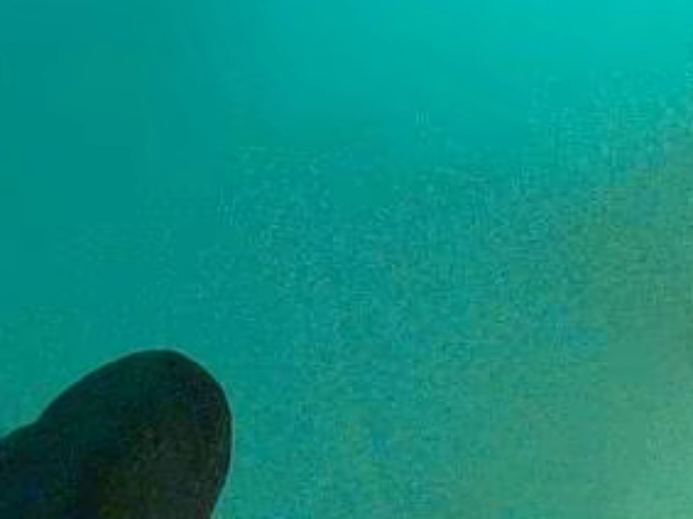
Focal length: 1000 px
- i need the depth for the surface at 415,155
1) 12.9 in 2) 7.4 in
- 2)
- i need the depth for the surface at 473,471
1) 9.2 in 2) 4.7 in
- 1)
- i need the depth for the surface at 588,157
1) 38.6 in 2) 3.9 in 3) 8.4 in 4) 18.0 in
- 3)
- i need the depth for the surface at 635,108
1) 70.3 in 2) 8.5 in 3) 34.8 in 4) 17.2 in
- 2)
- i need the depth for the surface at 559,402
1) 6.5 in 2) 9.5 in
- 2)
